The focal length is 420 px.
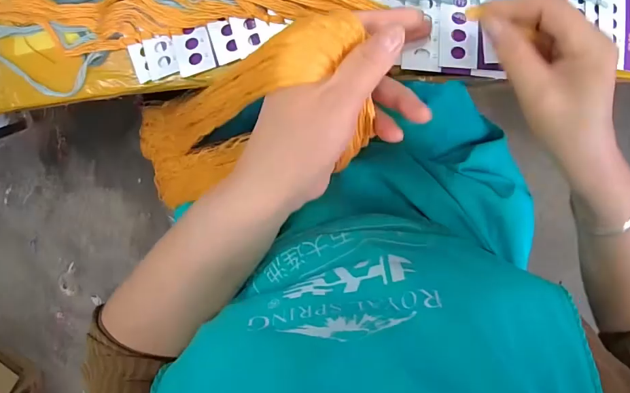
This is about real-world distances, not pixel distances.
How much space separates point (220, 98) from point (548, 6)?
0.770 feet

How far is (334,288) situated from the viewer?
23.7 cm

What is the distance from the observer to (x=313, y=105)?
0.708ft

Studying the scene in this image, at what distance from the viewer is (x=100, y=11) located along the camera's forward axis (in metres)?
0.320

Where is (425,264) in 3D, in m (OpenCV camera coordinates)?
(0.065, 0.041, 0.243)

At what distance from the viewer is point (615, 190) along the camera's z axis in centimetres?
22.3

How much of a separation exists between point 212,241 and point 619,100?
1.086 meters

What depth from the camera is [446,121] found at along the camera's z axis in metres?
0.420

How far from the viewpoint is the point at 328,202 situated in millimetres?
385

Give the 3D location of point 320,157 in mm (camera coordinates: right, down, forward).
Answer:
(3, -21, 228)

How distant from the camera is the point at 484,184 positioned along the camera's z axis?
400mm

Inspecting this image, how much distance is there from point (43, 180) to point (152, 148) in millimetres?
1010

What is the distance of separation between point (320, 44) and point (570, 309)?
0.713ft

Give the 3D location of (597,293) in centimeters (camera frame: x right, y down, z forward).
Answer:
(23.2, 8.8, 28.6)

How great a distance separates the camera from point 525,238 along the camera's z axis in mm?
420

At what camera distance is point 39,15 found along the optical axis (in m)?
0.331
